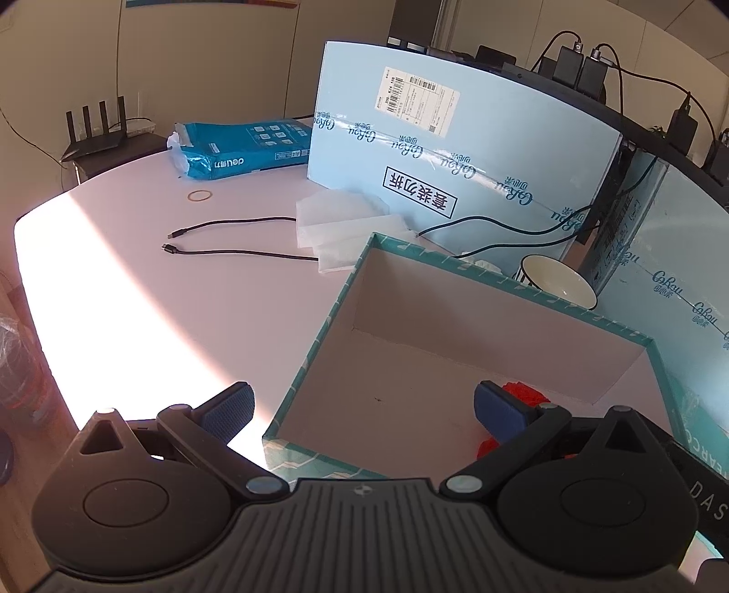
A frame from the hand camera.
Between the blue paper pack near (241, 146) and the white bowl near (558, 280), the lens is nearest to the white bowl.
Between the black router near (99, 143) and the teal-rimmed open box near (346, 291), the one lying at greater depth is the black router.
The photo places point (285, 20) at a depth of 1523 mm.
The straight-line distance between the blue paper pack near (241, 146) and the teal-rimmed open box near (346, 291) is 518 mm.
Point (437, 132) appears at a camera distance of 421 mm.
